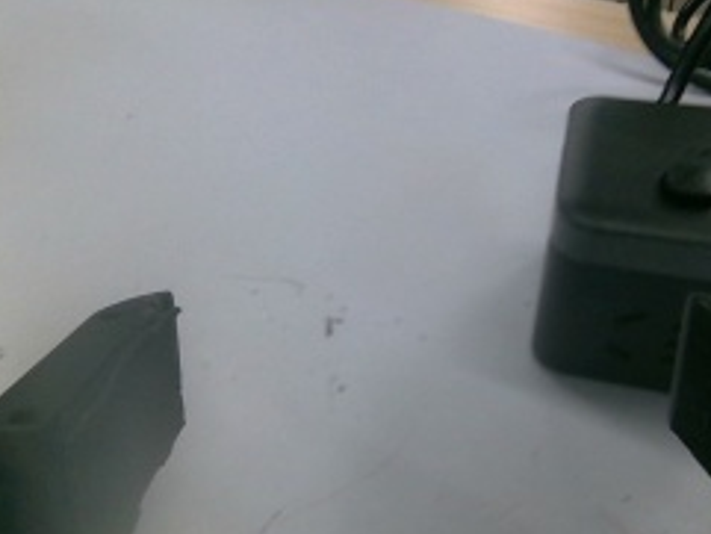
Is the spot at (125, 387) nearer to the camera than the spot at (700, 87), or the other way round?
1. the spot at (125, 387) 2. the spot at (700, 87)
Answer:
1.
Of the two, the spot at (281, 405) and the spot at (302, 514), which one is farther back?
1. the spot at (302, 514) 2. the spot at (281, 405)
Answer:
2.
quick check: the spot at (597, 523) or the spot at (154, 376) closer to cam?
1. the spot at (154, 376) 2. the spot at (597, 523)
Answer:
1.
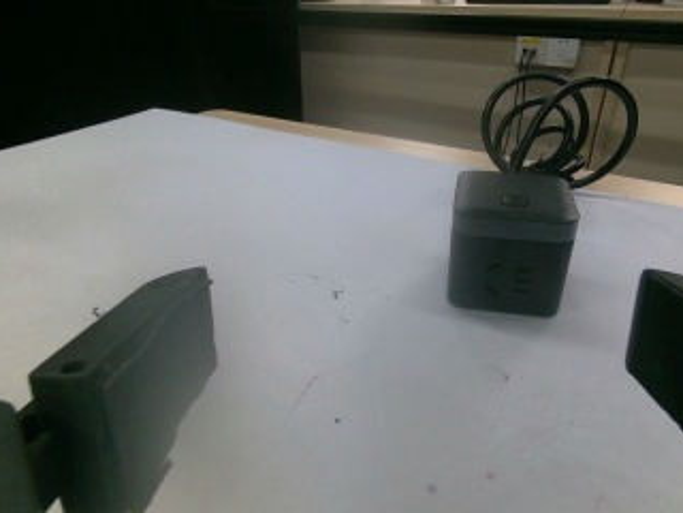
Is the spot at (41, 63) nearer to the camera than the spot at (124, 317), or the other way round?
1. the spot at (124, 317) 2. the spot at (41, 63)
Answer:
1.
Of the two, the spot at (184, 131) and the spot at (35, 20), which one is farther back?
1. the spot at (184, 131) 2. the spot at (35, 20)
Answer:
2.
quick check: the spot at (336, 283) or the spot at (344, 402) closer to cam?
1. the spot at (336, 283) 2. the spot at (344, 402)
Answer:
2.
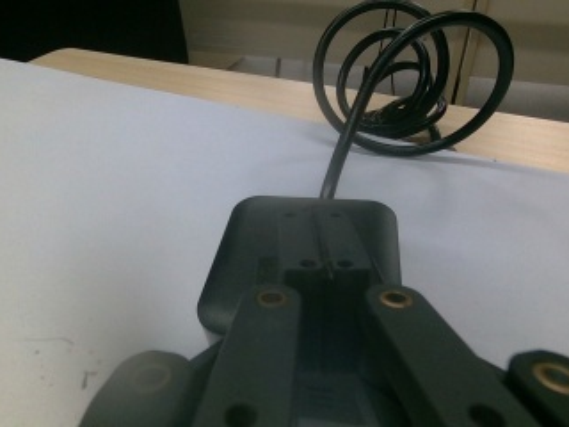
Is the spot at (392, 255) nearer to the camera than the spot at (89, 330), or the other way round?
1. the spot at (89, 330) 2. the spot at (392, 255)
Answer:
2.
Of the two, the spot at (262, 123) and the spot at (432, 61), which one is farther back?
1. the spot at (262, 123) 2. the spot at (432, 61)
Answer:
1.
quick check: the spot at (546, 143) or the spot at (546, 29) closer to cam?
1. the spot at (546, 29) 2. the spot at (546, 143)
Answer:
2.
